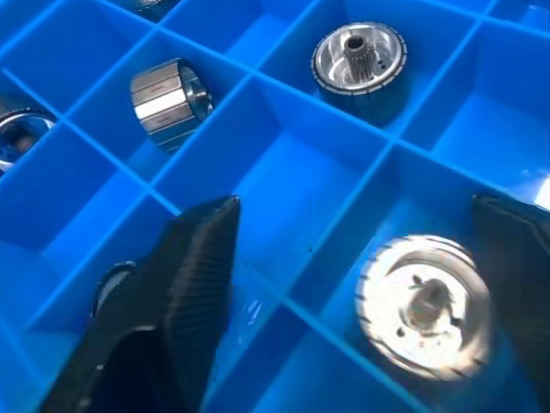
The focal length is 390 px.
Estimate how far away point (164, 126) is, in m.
0.151
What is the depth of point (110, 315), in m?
0.060
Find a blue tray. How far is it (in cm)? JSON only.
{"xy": [85, 201], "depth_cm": 16.2}
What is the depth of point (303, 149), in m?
0.152
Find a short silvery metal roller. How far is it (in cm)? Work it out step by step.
Pixel: (170, 96)
Endpoints: (140, 123), (201, 82)
Size in the image = sqrt((201 - 140)^2 + (123 - 82)^2) = 73 px
Actual size ≈ 2.9 cm
Depth = focal length * actual size / size in the image = 390 * 2.9 / 73 = 15.5 cm
